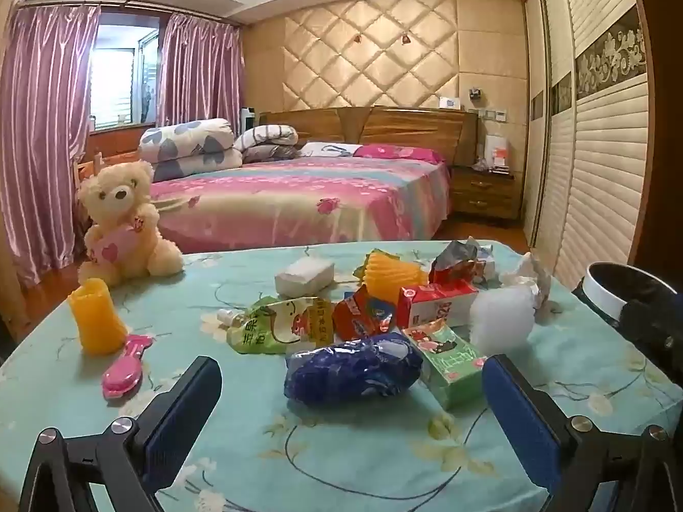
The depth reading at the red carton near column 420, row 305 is 335 millimeters.
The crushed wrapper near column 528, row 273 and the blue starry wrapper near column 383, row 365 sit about 273 millimeters from each other.
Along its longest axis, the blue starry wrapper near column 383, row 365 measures 114 millimeters.
